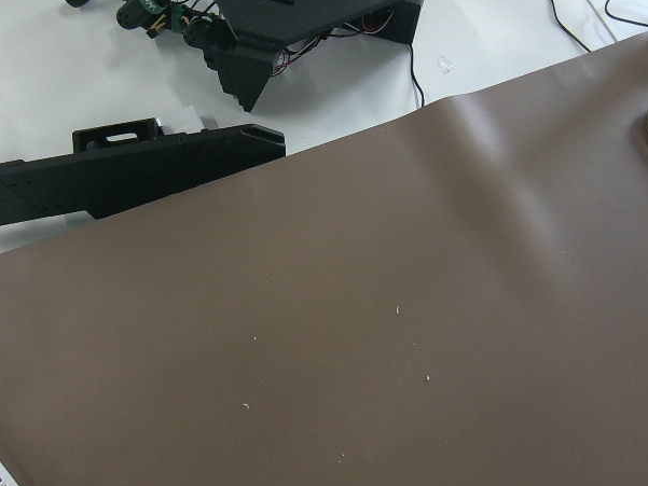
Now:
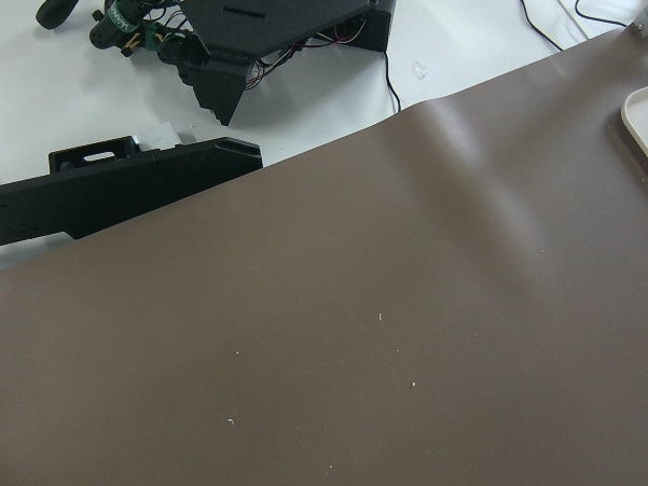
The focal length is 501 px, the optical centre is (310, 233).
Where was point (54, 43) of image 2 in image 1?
[79, 21]
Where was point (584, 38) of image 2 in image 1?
[613, 40]
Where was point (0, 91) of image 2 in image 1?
[25, 67]
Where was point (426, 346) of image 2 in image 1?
[442, 341]
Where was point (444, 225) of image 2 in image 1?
[465, 222]
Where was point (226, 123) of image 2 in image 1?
[249, 109]
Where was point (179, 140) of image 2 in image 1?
[202, 125]
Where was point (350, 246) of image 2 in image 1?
[370, 238]
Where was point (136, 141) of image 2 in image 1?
[159, 124]
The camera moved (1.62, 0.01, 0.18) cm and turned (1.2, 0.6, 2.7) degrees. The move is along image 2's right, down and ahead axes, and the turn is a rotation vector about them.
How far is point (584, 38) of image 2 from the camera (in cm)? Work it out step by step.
Same point in image 1: (613, 40)
Lens distortion: small
With the camera's turn undone = (613, 40) rotated by (-1.2, -0.6, -2.7) degrees = (594, 39)
Parallax in x = 594 − 584 = 10 px
Pixels from centre = 594 − 310 = 284 px
Depth = (focal length × move right − pixels from centre × move ahead) ÷ parallax = (501 × 1.62 − 284 × 0.18) ÷ 10 = (811.62 − 51.12) ÷ 10 = 760.5 ÷ 10 = 76.0 cm
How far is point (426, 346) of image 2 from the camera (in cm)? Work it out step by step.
Same point in image 1: (442, 341)
Lens distortion: small
With the camera's turn undone = (442, 341) rotated by (-1.2, -0.6, -2.7) degrees = (442, 345)
Parallax in x = 442 − 426 = 16 px
Pixels from centre = 442 − 310 = 132 px
Depth = (focal length × move right − pixels from centre × move ahead) ÷ parallax = (501 × 1.62 − 132 × 0.18) ÷ 16 = (811.62 − 23.76) ÷ 16 = 787.86 ÷ 16 = 49.2 cm
